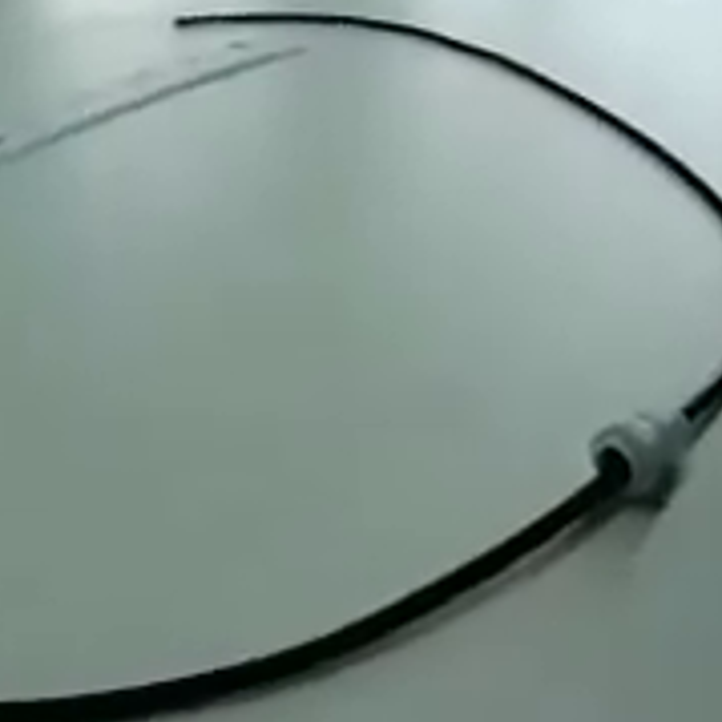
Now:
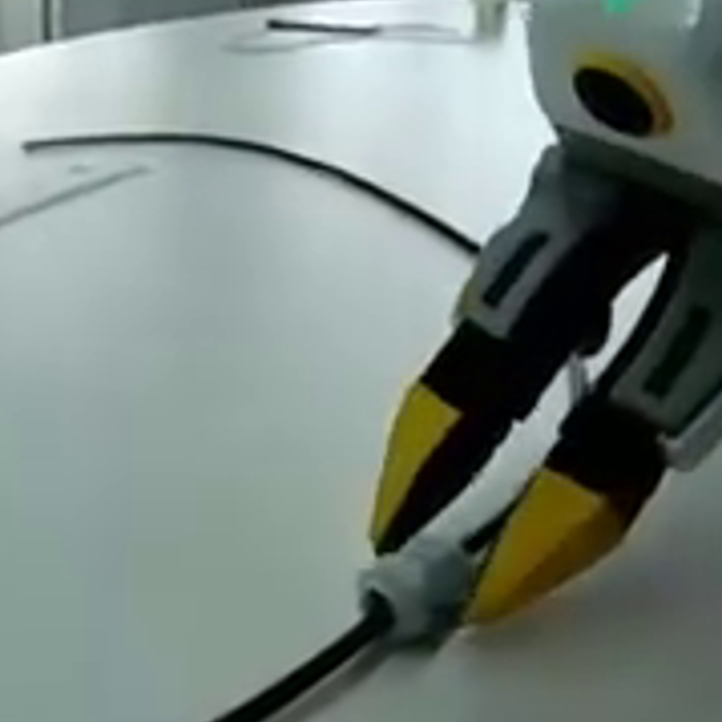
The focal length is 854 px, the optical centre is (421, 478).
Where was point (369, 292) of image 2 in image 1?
[541, 175]
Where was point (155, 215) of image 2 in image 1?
[315, 92]
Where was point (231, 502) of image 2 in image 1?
[435, 362]
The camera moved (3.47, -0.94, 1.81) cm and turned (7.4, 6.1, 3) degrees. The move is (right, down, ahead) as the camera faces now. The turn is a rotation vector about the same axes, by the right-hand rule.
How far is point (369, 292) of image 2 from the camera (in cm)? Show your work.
Same point in image 1: (541, 175)
Lens distortion: too large to triangulate
Depth by eye ≈ 41.0 cm
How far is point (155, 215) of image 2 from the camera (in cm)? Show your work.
Same point in image 1: (315, 92)
Lens distortion: too large to triangulate
Depth by eye ≈ 47.8 cm
